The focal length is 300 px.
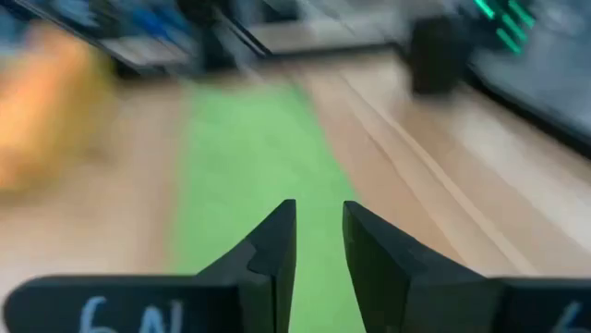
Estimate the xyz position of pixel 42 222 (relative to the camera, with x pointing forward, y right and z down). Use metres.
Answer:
(0.264, -0.225, 0.050)

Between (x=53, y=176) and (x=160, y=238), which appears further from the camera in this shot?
(x=53, y=176)

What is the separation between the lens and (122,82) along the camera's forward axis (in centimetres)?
47.6

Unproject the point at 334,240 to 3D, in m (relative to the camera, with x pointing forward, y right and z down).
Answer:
(0.242, 0.032, 0.060)

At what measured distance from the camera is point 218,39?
1.540ft

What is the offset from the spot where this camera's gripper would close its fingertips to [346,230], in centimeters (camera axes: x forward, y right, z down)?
(-1.1, 0.7, 0.3)

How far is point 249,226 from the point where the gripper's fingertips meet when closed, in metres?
0.16

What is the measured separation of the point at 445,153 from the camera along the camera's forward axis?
33.0cm

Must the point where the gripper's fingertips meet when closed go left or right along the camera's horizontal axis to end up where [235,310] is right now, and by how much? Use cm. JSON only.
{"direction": "left", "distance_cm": 1.8}

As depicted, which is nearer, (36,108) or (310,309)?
(310,309)

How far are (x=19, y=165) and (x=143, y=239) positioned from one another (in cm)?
13.8

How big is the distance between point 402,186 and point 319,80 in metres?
0.26

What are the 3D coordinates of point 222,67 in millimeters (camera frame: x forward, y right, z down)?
(498, -121, -165)

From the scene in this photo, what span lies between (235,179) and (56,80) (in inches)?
9.19

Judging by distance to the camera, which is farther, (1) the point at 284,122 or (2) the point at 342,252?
(1) the point at 284,122

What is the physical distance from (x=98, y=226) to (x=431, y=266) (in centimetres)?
28.4

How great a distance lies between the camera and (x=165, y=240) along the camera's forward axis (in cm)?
24.6

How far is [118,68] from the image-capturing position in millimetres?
467

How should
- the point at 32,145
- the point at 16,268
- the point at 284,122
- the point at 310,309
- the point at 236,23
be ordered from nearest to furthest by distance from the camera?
the point at 310,309 < the point at 16,268 < the point at 32,145 < the point at 284,122 < the point at 236,23

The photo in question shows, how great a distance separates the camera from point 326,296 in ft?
0.68

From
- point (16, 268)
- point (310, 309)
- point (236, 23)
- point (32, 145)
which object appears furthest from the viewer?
point (236, 23)

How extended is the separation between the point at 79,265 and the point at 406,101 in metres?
0.42

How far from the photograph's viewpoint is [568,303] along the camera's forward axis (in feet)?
0.12

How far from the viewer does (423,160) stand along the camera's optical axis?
1.053 ft

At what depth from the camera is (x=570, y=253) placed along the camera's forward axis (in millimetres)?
226

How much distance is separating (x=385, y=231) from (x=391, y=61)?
1.751 ft

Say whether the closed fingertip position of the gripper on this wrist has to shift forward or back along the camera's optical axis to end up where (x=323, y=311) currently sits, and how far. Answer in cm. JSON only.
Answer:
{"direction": "forward", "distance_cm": 8.9}
